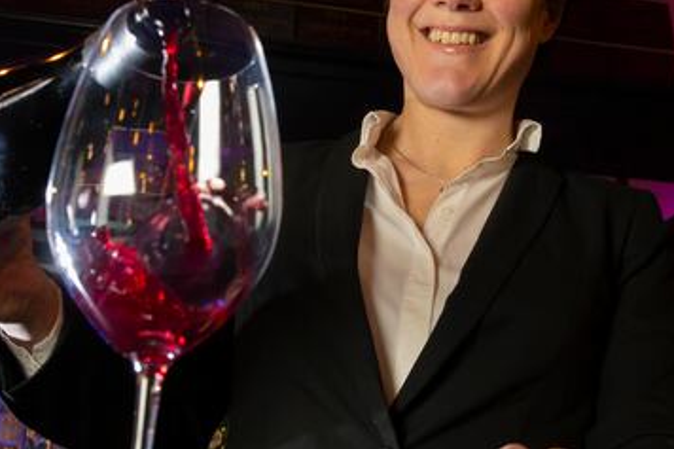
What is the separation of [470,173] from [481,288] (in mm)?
182

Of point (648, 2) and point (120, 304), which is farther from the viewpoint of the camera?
point (648, 2)

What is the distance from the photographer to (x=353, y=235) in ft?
3.42

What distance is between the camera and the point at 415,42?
3.75 feet

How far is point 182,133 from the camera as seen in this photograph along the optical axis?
55 cm

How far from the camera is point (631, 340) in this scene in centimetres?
102

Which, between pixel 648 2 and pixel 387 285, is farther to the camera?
pixel 648 2

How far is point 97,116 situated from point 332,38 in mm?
3008

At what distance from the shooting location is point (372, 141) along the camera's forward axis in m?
1.18

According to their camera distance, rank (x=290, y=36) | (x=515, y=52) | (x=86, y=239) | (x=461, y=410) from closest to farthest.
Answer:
(x=86, y=239)
(x=461, y=410)
(x=515, y=52)
(x=290, y=36)

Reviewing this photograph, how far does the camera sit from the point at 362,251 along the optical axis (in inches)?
42.2

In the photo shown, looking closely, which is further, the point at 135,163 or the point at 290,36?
the point at 290,36

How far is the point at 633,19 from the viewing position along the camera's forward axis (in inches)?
152

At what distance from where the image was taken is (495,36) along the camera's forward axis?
1.11m

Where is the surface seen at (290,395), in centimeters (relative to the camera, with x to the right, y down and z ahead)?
(-4, 16, 96)

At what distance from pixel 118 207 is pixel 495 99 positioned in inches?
27.9

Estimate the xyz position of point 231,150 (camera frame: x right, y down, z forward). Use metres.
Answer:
(-0.06, -0.04, 0.55)

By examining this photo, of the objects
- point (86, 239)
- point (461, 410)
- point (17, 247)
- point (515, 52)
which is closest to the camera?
point (86, 239)

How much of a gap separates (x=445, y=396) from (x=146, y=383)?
0.48m

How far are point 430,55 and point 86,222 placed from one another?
0.68 meters

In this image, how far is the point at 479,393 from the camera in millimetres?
929

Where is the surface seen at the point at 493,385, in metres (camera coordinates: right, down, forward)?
(0.14, 0.15, 0.93)

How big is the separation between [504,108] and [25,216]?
2.07 feet
